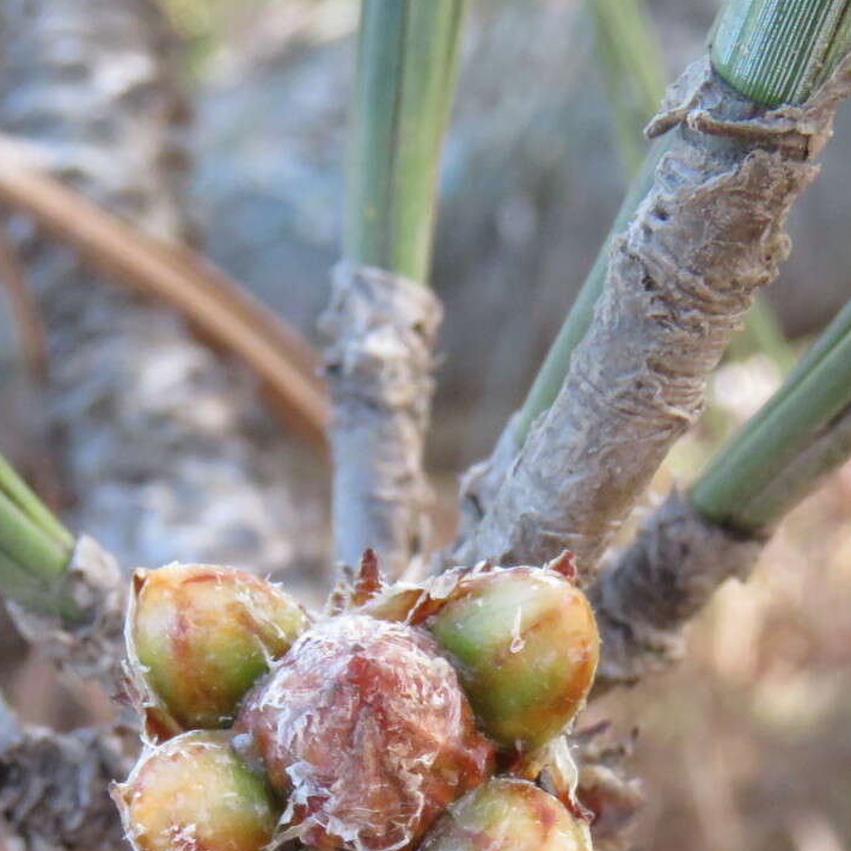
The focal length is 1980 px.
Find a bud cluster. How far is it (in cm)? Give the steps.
Position in the image: (356, 767)
Opposite edges: (117, 793), (562, 744)
Span in the image = √((562 − 117)² + (793 − 744)²) = 448 px
Real span ≈ 1.4 cm
Depth = focal length × real span ÷ span in the image = 1980 × 1.4 ÷ 448 = 6.2 cm
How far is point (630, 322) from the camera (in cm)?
6.4
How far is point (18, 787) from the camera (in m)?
0.080
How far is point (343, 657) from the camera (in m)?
0.060
